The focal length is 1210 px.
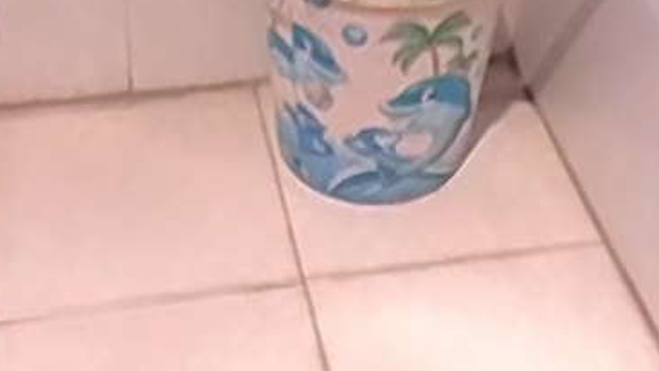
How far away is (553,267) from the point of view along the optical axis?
47.58 inches

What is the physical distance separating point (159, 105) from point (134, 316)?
31.2cm

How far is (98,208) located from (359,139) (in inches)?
10.77

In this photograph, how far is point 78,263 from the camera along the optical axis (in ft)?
3.87

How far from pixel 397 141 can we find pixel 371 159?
0.03m

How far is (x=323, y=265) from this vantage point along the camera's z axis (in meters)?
1.21

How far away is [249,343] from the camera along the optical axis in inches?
43.72

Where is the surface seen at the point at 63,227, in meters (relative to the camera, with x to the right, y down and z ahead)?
(-0.262, 0.042, 1.212)

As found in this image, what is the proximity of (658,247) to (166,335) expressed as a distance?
1.523 ft

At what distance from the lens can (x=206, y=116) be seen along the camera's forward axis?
1361 mm

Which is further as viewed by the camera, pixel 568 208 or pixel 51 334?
pixel 568 208

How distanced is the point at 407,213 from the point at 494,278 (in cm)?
12.8

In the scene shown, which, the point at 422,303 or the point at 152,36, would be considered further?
the point at 152,36

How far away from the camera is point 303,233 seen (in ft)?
4.06

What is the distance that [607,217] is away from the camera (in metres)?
1.23

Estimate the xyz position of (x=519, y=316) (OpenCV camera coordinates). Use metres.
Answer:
(0.179, 0.123, 1.143)

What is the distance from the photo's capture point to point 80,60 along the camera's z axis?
1.35 meters

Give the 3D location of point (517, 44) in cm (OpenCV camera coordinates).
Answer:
(22.5, -16.9, 144.3)

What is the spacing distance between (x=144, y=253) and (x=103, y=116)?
0.722 feet

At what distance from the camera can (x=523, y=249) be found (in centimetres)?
125.1

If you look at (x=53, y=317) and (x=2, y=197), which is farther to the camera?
(x=2, y=197)
